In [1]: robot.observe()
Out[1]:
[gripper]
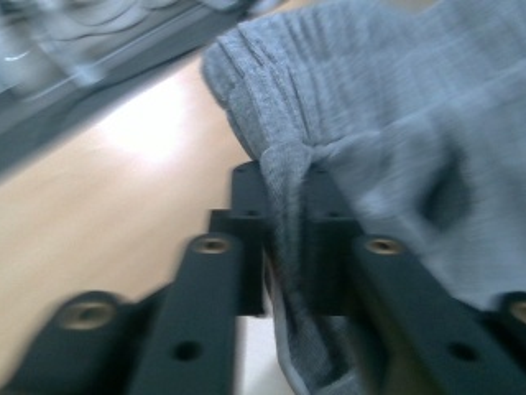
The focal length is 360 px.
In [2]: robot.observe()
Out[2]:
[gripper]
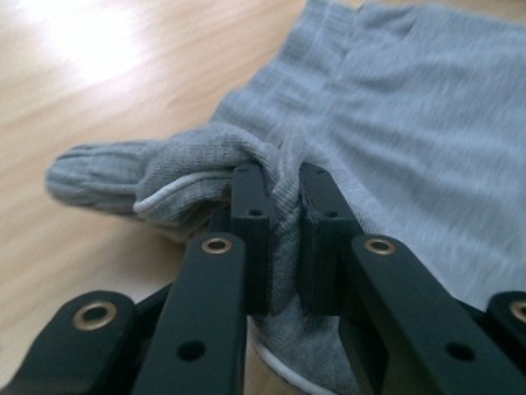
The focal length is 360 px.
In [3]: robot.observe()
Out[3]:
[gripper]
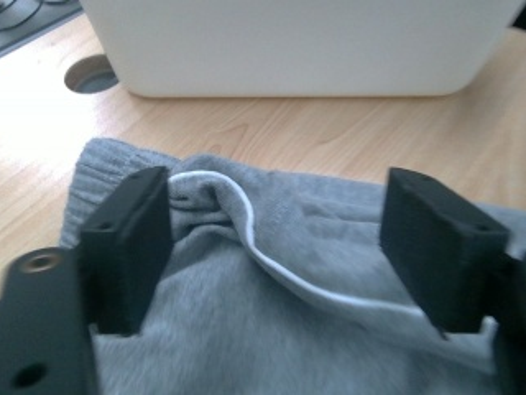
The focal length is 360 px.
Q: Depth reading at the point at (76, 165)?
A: Approx. 0.7 feet.
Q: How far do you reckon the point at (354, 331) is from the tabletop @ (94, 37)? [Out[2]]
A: Approx. 0.9 feet.
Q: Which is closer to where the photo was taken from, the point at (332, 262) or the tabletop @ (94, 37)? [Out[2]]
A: The point at (332, 262).
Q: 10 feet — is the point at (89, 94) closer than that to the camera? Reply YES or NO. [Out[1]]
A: YES.
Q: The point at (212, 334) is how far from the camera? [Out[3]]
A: Approx. 0.5 feet.
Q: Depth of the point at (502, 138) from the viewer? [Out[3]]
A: Approx. 0.8 feet.
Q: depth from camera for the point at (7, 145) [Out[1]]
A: Approx. 4.4 feet.
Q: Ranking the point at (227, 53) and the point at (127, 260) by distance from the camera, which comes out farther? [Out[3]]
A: The point at (227, 53).
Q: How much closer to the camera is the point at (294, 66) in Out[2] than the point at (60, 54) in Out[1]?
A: 4.5 feet.
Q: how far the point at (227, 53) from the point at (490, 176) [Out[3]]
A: Approx. 0.6 feet.
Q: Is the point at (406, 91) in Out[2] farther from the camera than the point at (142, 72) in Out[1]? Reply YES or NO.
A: NO.
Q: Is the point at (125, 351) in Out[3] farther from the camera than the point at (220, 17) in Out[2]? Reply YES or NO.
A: NO.
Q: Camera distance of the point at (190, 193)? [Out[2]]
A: Approx. 0.4 feet.
